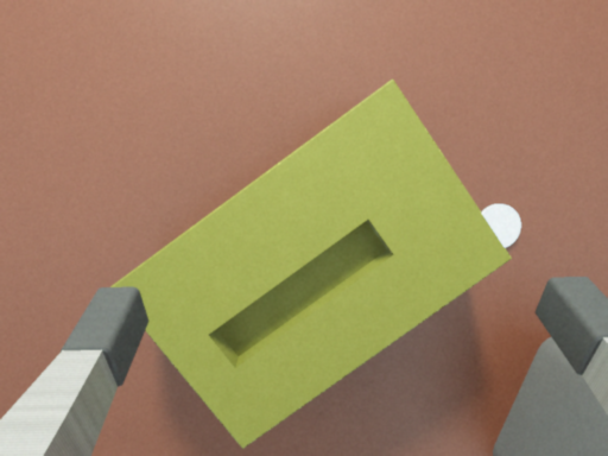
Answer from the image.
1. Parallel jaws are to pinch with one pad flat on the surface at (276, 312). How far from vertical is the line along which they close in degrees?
0
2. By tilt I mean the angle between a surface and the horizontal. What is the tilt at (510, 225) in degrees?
0
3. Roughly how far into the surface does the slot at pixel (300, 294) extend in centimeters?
0.9
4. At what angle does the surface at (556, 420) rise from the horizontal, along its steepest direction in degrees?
90
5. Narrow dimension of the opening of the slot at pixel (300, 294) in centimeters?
1.5
